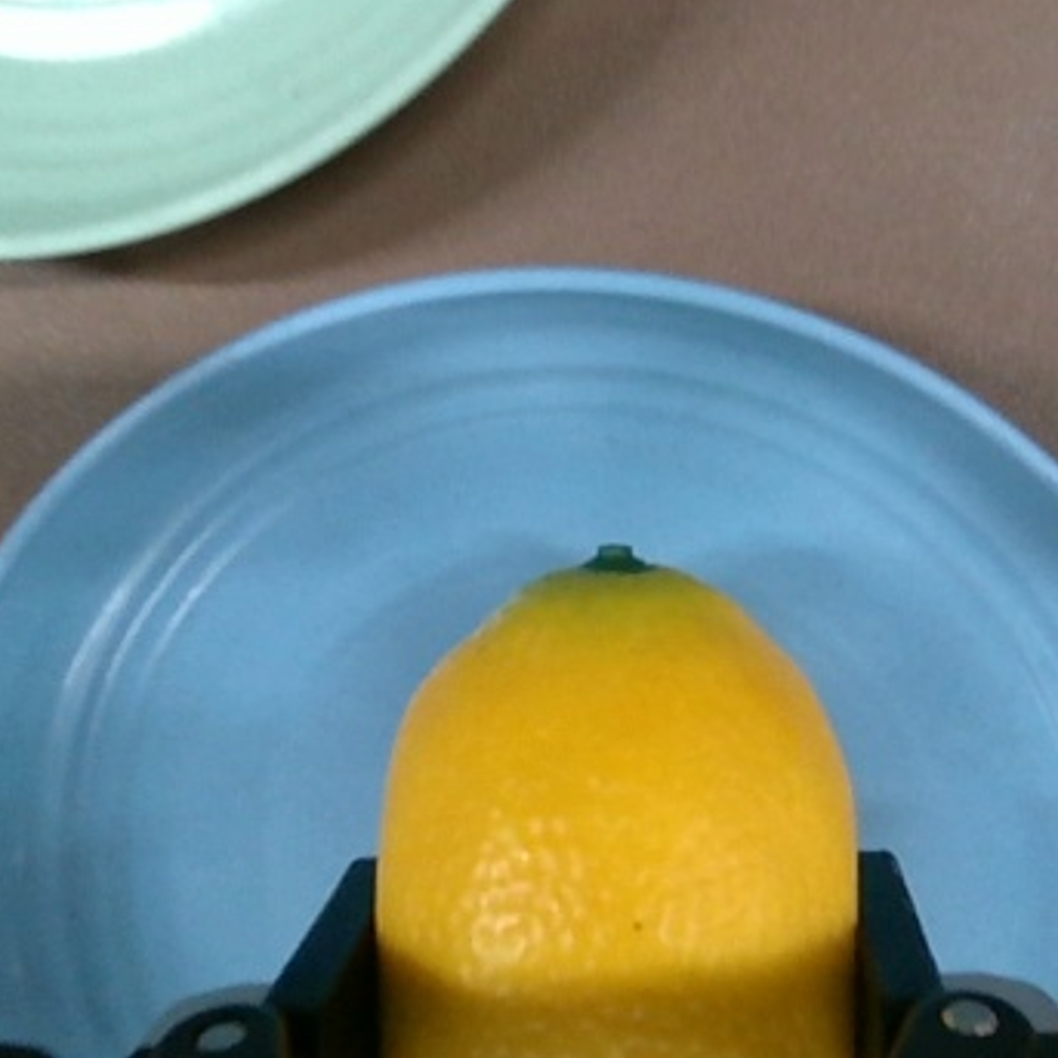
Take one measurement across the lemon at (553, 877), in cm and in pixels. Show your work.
Actual size: about 5.4 cm
Opposite edges: (380, 877), (852, 877)
Size in the image = 852 - 380 = 472 px
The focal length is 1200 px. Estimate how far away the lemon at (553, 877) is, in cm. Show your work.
Distance = focal length * actual size / size in the image = 1200 * 5.4 / 472 = 13.7 cm
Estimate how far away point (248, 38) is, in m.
0.166
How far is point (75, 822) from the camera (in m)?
0.185
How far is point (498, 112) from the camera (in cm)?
17.7
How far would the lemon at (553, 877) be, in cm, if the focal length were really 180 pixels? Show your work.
Distance = focal length * actual size / size in the image = 180 * 5.4 / 472 = 2.1 cm
